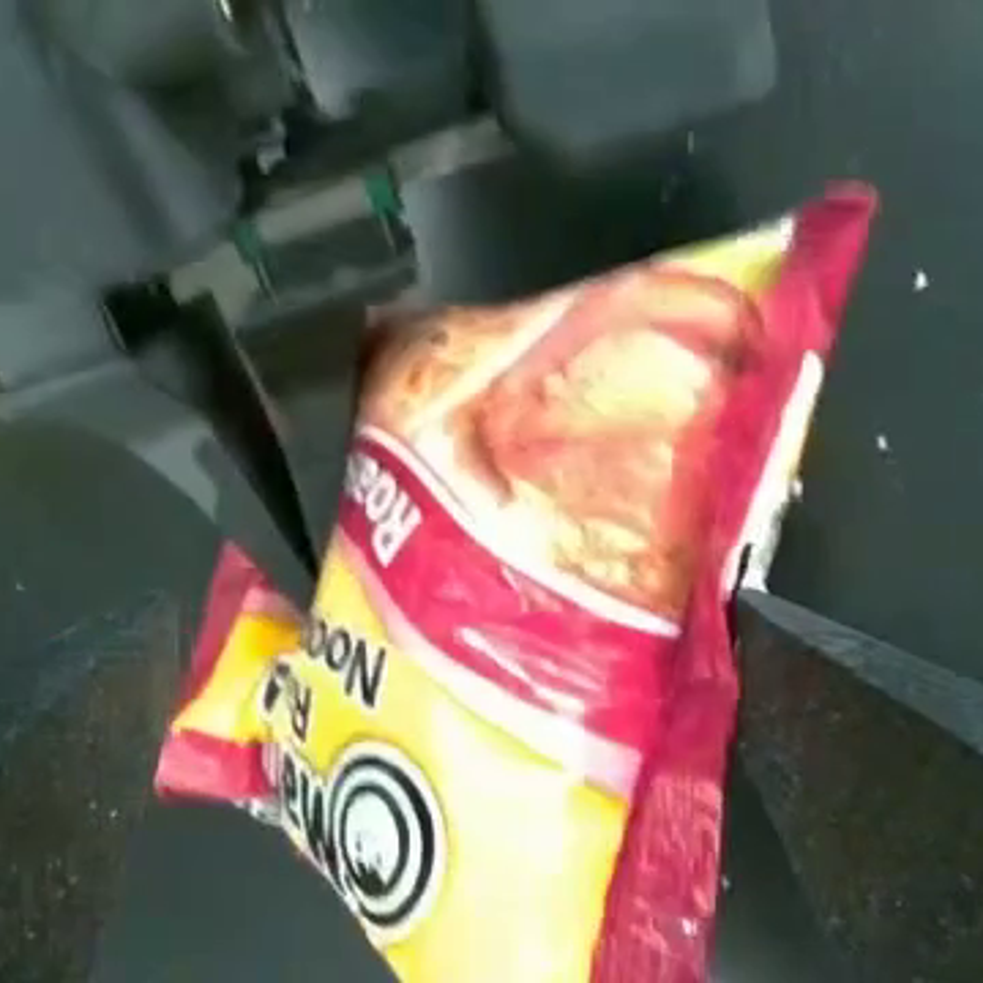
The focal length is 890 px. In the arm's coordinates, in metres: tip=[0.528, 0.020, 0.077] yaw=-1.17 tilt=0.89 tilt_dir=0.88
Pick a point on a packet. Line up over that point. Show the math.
Packet: pixel (471, 724)
Going straight down, the gripper lands at: (522, 666)
Gap right in the image ~ -0.009 m
Gap up in the image ~ -0.007 m
Image right, in the arm's axes = (cos(yaw), sin(yaw)) = (cos(-1.17), sin(-1.17)) = (0.390, -0.921)
Image up, in the arm's axes = (-sin(yaw), cos(yaw)) = (0.921, 0.390)
Move = gap right * image right + gap up * image up = -0.009 * (0.390, -0.921) + (-0.007) * (0.921, 0.390) = (-0.010, 0.006) m
Target = tip + move = (0.528, 0.020) + (-0.010, 0.006) = (0.518, 0.026) m
Length of the move = sqrt((-0.010)**2 + 0.006**2) = 0.012 m
Lined up to begin with (within 0.02 m)? 0.012 < 0.02, so yes
